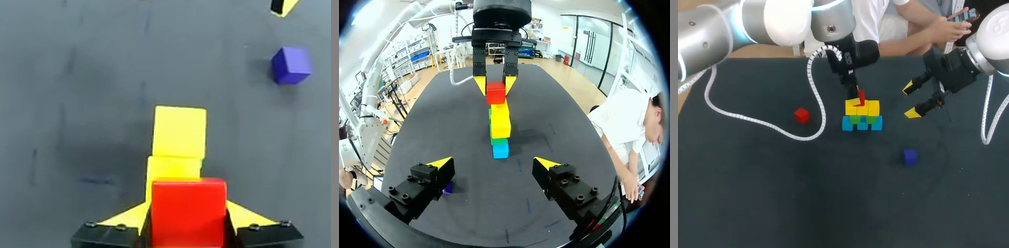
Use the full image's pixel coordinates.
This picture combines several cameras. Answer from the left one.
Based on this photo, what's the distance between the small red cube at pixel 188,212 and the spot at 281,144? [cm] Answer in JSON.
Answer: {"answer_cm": 17.3}
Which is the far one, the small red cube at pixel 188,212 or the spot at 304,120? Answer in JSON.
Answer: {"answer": "spot at 304,120"}
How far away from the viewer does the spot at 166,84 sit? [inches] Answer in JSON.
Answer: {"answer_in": 9.4}
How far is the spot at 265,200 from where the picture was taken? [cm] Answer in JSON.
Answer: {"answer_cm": 21.3}
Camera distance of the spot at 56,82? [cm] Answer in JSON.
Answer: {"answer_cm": 24.0}
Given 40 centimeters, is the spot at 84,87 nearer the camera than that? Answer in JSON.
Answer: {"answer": true}
